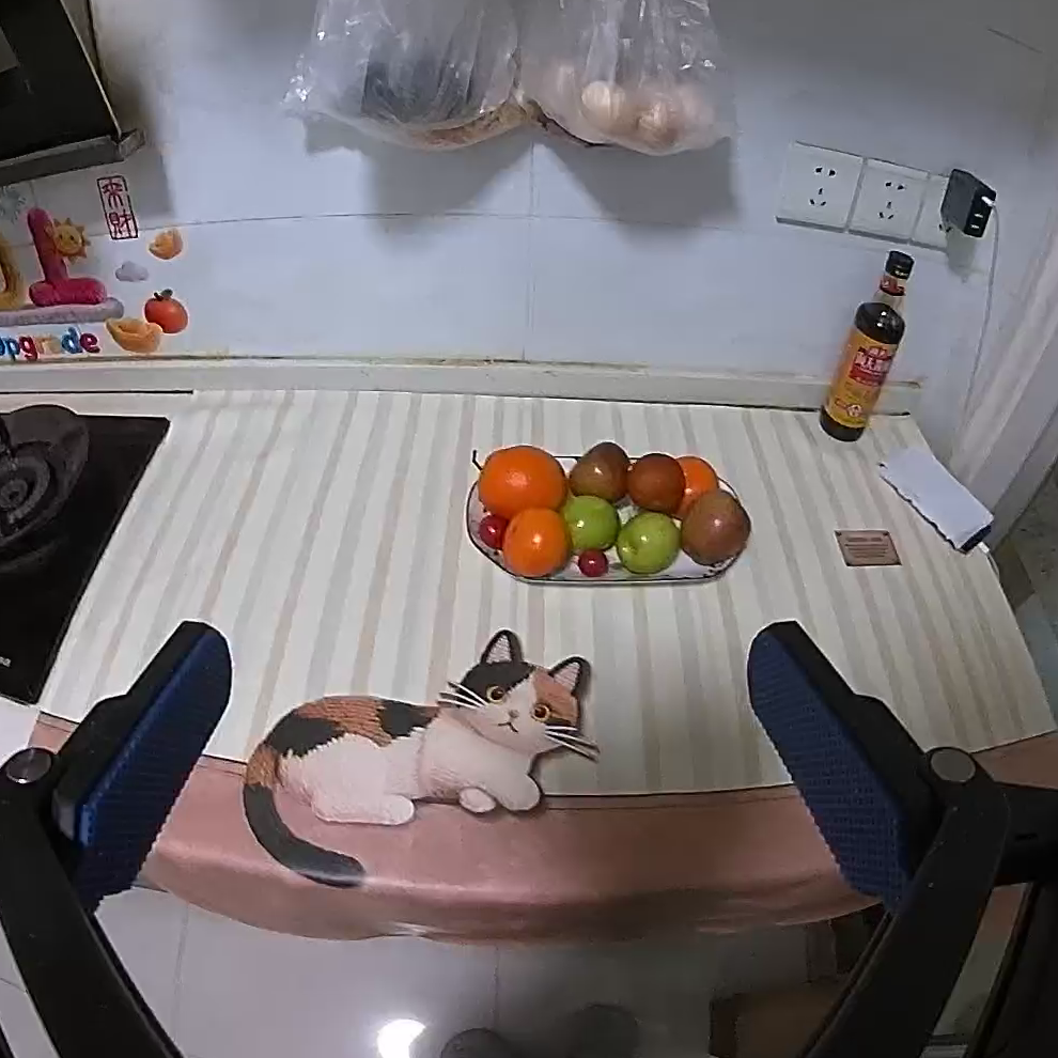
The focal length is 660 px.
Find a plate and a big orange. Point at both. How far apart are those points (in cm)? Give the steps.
Plate: pixel (680, 572), depth ≈ 58.2 cm
Big orange: pixel (519, 476), depth ≈ 58.9 cm
Offset in the image plane ≈ 17.5 cm
Depth offset = 58.9 − 58.2 = 0.7 cm
Distance = √(offset in the image plane² + depth offset²) = √(17.5² + 0.7²) = 17.5 cm
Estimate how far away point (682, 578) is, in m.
0.572
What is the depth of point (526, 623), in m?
0.558
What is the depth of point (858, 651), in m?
0.519
